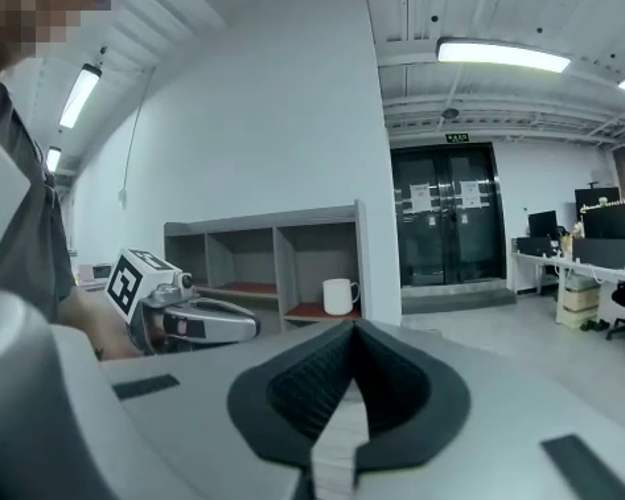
Pixel x=525, y=244 has a depth from the camera of 1.85 m.
By my estimate, pixel x=530, y=199 is 2.03 m from the camera.
Looking at pixel x=500, y=253 and pixel x=438, y=93, what sits nearer the lens is pixel x=438, y=93.
Along the camera's viewing axis, pixel x=513, y=163 is 2.09 m out.
Pixel x=406, y=164 appears at a camera distance of 2.92 m.
In camera coordinates, pixel x=459, y=337 has a depth of 1.80 m.
The vector from pixel x=525, y=244 to pixel x=459, y=337 has a length of 1.71 m.
The vector from pixel x=500, y=253 to pixel x=530, y=199 has a length of 1.11 m.
